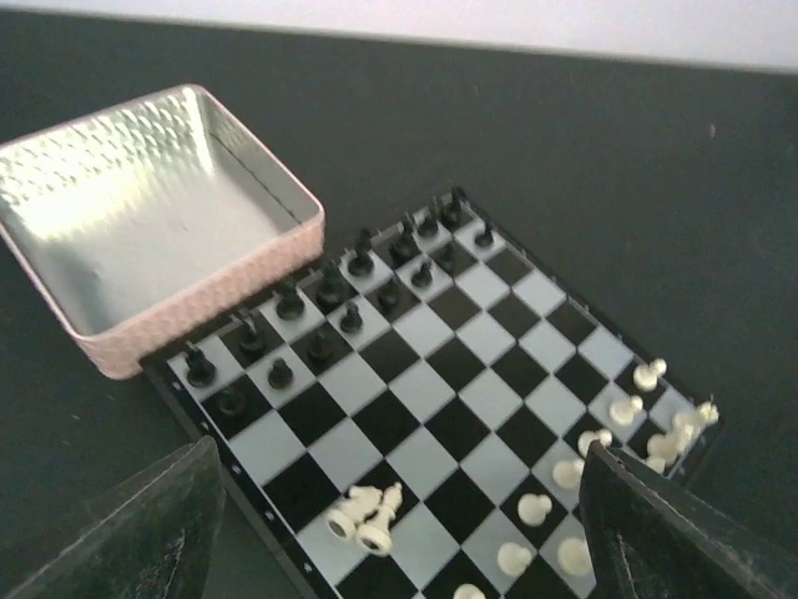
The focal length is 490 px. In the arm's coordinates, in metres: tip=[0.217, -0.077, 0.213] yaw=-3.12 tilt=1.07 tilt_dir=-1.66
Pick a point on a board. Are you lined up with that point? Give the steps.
Board: pixel (466, 387)
Spot straight below the gripper: (336, 576)
Gap right in the picture ≈ 0.075 m
Gap up in the picture ≈ 0.110 m
Picture right, in the arm's axes = (cos(yaw), sin(yaw)) = (cos(-3.12), sin(-3.12)) = (-1.000, -0.022)
Picture up, in the arm's axes = (-sin(yaw), cos(yaw)) = (0.022, -1.000)
Move = gap right × picture right + gap up × picture up = 0.075 × (-1.000, -0.022) + 0.110 × (0.022, -1.000) = (-0.073, -0.112) m
New position = tip + move = (0.217, -0.077) + (-0.073, -0.112) = (0.144, -0.189) m
Length of the move = √((-0.073)² + (-0.112)²) = 0.134 m
Lined up (within 0.02 m)? 0.134 ≥ 0.02, so no
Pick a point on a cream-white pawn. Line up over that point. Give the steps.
Cream-white pawn: pixel (646, 374)
Spot straight below the gripper: (336, 576)
Gap right in the picture ≈ 0.205 m
Gap up in the picture ≈ 0.127 m
Picture right, in the arm's axes = (cos(yaw), sin(yaw)) = (cos(-3.12), sin(-3.12)) = (-1.000, -0.022)
Picture up, in the arm's axes = (-sin(yaw), cos(yaw)) = (0.022, -1.000)
Move = gap right × picture right + gap up × picture up = 0.205 × (-1.000, -0.022) + 0.127 × (0.022, -1.000) = (-0.202, -0.132) m
New position = tip + move = (0.217, -0.077) + (-0.202, -0.132) = (0.015, -0.209) m
Length of the move = √((-0.202)² + (-0.132)²) = 0.241 m
Lined up to begin with (within 0.02 m)? 0.241 ≥ 0.02, so no
